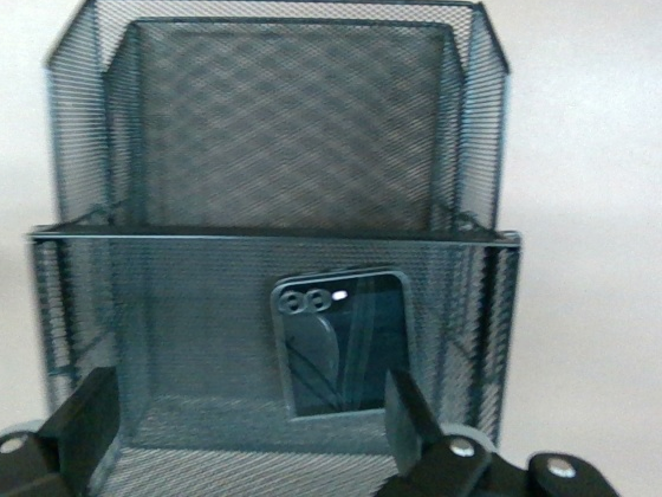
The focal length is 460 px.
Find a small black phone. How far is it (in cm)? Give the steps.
Pixel: (343, 324)
Edges: (337, 271), (352, 411)
Apparent span = √((352 − 337)² + (411 − 271)²) = 141 px
Actual span ≈ 8.1 cm
Depth = focal length × actual span ÷ apparent span = 460 × 8.1 ÷ 141 = 26.4 cm
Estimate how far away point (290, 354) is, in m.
0.25
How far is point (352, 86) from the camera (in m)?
0.36
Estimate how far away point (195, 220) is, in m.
0.38
